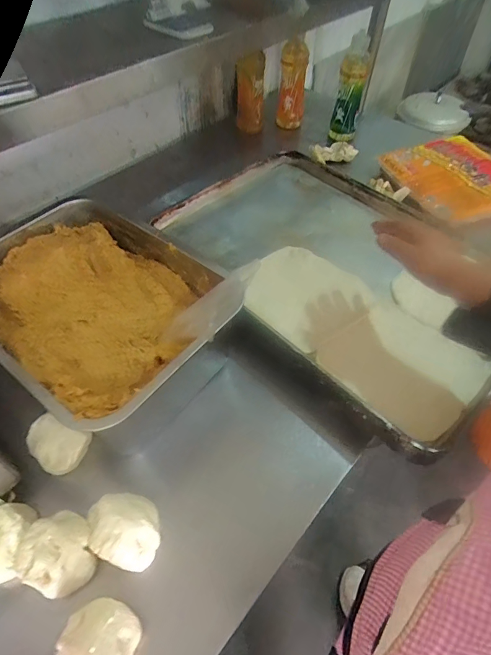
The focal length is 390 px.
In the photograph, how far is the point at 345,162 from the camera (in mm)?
944

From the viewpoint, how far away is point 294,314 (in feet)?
1.973

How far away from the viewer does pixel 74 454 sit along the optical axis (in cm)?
47.8

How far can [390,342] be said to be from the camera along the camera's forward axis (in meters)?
0.569

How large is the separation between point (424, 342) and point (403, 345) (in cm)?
2.9

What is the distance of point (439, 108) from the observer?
1.408 meters

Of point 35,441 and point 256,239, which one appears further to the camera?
point 256,239

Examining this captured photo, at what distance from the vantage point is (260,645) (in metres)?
1.004

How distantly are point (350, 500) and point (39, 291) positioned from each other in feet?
3.640

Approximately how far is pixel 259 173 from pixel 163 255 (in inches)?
13.53

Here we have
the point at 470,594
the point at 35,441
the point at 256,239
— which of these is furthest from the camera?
the point at 256,239

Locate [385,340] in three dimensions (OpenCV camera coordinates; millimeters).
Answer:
(207, 20, 572)

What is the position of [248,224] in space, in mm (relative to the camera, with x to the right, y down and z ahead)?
(5, -195, 734)

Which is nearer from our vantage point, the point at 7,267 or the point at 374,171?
the point at 7,267

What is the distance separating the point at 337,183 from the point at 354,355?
40.4 centimetres

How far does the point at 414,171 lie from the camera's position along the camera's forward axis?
32.41 inches

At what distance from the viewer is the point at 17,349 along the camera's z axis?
0.473m

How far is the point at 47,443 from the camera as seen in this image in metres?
0.483

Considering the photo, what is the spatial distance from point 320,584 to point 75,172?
1272 mm

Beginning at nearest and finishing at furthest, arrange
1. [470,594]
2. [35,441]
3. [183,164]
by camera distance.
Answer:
[470,594]
[35,441]
[183,164]

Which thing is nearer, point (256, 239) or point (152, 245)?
point (152, 245)

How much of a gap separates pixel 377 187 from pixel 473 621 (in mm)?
819

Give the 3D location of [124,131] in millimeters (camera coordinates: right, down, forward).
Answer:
(-282, -454, 899)
